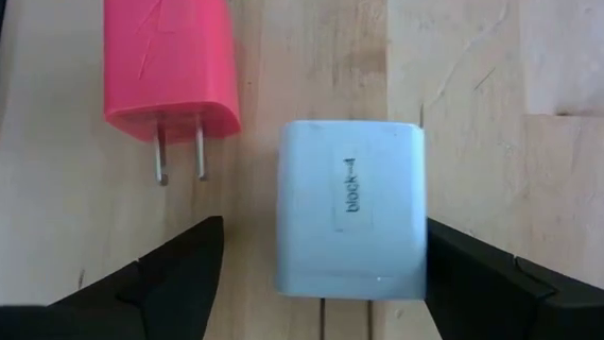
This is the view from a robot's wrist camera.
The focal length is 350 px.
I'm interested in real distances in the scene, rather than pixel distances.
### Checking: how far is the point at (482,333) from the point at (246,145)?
85 mm

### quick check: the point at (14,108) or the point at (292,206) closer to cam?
The point at (292,206)

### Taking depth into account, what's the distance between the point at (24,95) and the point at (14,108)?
6 mm

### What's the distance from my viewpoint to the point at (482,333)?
73 mm

